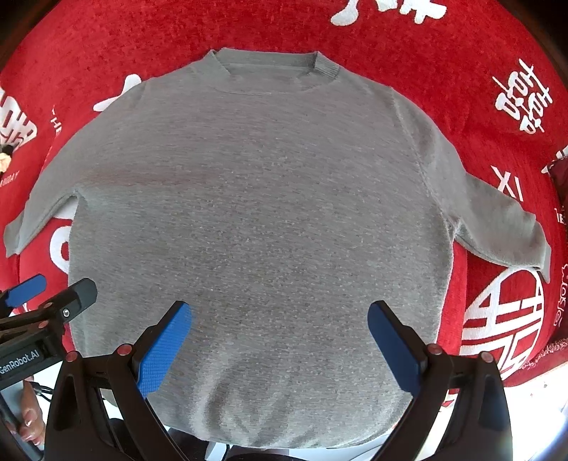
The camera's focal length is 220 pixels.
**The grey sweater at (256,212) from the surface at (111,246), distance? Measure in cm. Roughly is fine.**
14cm

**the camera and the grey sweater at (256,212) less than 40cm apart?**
Yes

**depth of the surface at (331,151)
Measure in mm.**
188mm

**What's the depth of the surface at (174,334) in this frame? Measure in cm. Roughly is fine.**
9cm

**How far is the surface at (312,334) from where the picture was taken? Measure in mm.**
158mm

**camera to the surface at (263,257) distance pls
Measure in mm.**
167mm

